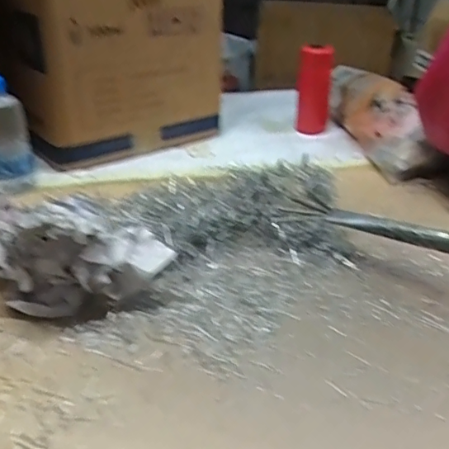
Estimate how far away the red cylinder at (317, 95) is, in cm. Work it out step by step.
Edges: (318, 45), (309, 135)
Actual span ≈ 19.0 cm
Apparent span = √((318 − 309)² + (135 − 45)²) = 90 px
Focal length ≈ 510 px
Depth = focal length × actual span / apparent span = 510 × 19.0 / 90 = 107.7 cm
